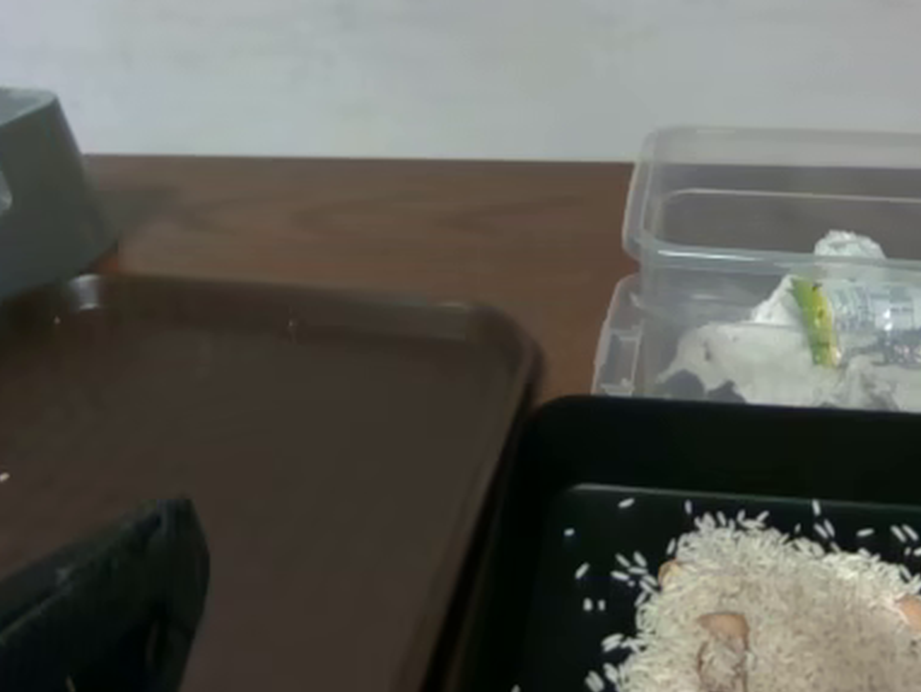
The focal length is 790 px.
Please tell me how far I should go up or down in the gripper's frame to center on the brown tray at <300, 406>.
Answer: Down 13.9cm.
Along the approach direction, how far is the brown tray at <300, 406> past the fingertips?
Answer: 23.7cm.
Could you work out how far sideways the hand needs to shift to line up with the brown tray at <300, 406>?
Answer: Left 13.1cm.
